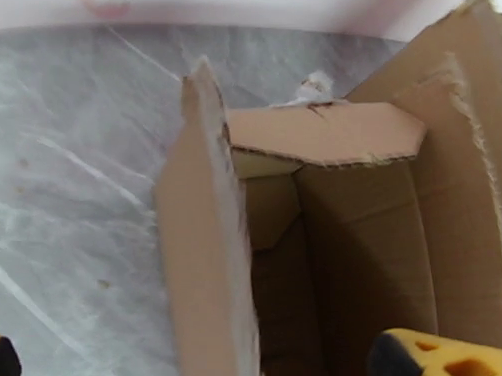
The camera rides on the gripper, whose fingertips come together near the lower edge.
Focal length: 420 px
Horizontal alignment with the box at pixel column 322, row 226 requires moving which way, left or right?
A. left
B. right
B
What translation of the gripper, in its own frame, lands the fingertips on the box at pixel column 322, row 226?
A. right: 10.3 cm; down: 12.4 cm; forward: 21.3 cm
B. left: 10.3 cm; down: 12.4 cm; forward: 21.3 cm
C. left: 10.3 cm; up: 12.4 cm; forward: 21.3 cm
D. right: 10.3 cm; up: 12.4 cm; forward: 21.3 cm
A
